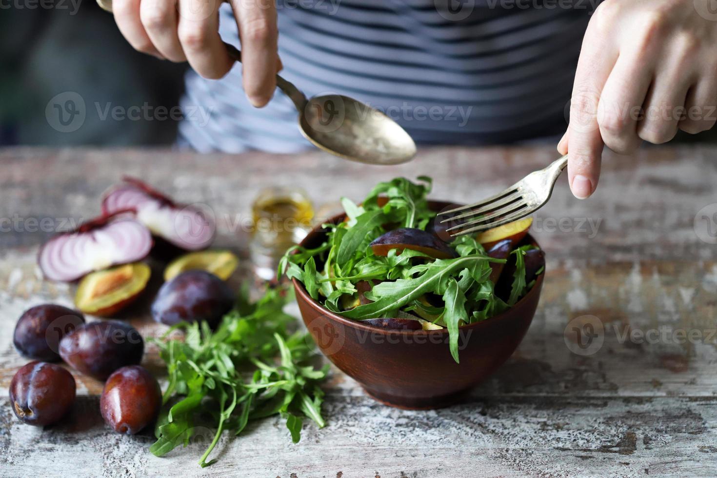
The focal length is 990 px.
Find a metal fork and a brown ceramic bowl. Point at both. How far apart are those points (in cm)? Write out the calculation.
Metal fork: at (507, 202), depth ≈ 52.8 cm
Brown ceramic bowl: at (413, 349), depth ≈ 49.3 cm
Difference in the image plane ≈ 9.1 cm
Depth difference = 52.8 − 49.3 = 3.5 cm
Distance = √(difference in the image plane² + depth difference²) = √(9.1² + 3.5²) = 9.7 cm
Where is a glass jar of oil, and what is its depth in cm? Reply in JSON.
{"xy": [277, 227], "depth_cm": 66.8}
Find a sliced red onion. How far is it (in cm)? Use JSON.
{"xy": [94, 247], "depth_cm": 64.4}
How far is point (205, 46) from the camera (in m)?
0.55
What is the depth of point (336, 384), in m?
0.57
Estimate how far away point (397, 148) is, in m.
0.61
